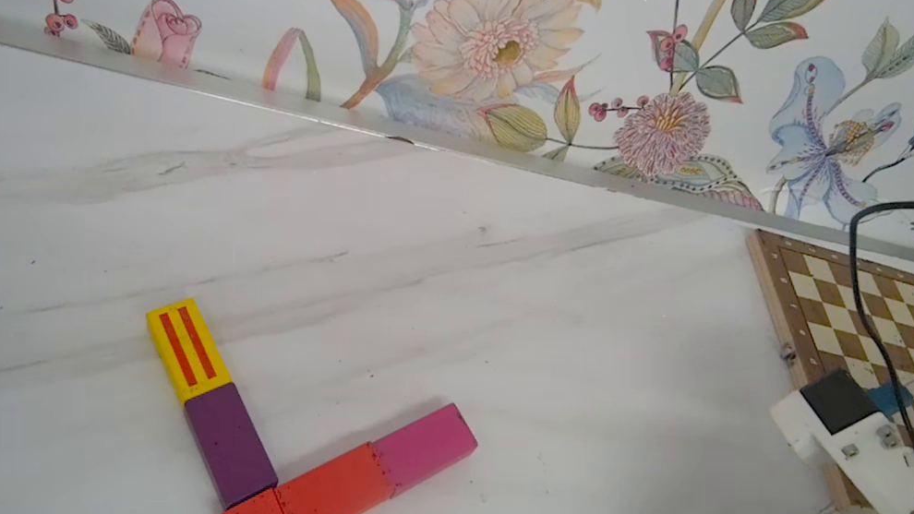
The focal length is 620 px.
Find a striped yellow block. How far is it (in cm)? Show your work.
Location: (179, 328)
Opposite edges: (170, 306), (206, 393)
Span in the image = √((206 - 170)² + (393 - 306)²) = 94 px
Actual span ≈ 5.4 cm
Distance = focal length × actual span / span in the image = 620 × 5.4 / 94 = 35.6 cm
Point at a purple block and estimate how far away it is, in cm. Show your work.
Location: (240, 467)
Opposite edges: (209, 391), (251, 496)
Span in the image = √((251 - 209)² + (496 - 391)²) = 113 px
Actual span ≈ 5.8 cm
Distance = focal length × actual span / span in the image = 620 × 5.8 / 113 = 31.8 cm
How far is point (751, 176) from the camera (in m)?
0.63
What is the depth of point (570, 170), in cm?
59.2
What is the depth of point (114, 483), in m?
0.32
